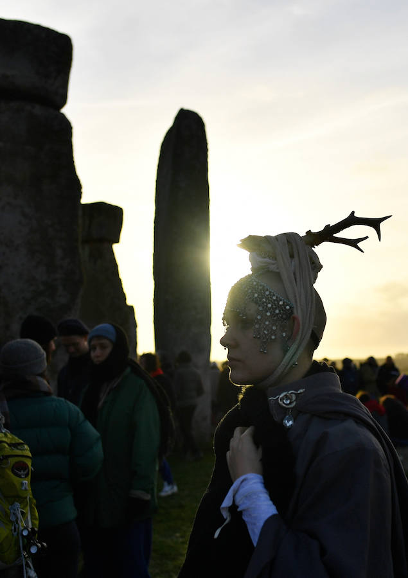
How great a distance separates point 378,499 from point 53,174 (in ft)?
20.6

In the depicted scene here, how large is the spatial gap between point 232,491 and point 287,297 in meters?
0.55

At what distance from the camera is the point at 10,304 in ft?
22.2

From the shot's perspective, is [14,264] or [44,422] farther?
[14,264]

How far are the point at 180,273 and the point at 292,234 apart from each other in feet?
35.9

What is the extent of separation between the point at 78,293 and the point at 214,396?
772 cm

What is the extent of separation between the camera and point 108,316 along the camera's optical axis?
11.5 metres

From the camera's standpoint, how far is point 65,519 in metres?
3.29

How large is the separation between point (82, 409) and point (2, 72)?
4.35 metres

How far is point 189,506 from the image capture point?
709 centimetres

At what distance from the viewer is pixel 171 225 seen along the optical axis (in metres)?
13.0

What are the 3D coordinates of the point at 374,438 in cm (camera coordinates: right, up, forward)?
(42, -37, 165)

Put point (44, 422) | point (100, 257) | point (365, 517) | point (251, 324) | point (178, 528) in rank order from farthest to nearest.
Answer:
1. point (100, 257)
2. point (178, 528)
3. point (44, 422)
4. point (251, 324)
5. point (365, 517)

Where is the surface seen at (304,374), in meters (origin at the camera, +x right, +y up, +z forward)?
(0.28, -0.24, 1.87)

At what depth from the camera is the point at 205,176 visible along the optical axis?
13.5m

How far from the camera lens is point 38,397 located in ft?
10.9

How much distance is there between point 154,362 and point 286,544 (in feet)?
22.2

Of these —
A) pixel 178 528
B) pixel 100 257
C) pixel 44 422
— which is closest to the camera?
pixel 44 422

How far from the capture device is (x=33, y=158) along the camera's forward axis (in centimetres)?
715

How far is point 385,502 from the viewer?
1.57 m

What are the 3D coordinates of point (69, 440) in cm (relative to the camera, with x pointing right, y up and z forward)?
(-67, -75, 334)

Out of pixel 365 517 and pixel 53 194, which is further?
pixel 53 194

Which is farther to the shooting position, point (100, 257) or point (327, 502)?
point (100, 257)
